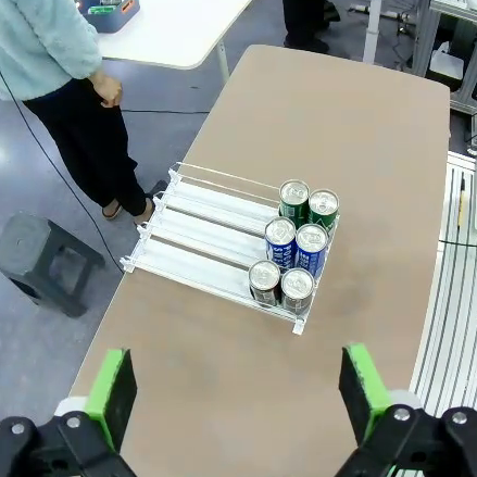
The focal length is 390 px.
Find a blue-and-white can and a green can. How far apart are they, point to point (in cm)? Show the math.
Blue-and-white can: at (313, 237), depth ≈ 61.6 cm
Green can: at (322, 199), depth ≈ 64.7 cm
Offset in the image plane ≈ 6.7 cm
Depth offset = 64.7 - 61.6 = 3.1 cm
Total distance = √(offset in the image plane² + depth offset²) = √(6.7² + 3.1²) = 7.4 cm
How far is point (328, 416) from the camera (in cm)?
61.9
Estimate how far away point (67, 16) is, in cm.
82.0
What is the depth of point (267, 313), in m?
0.715
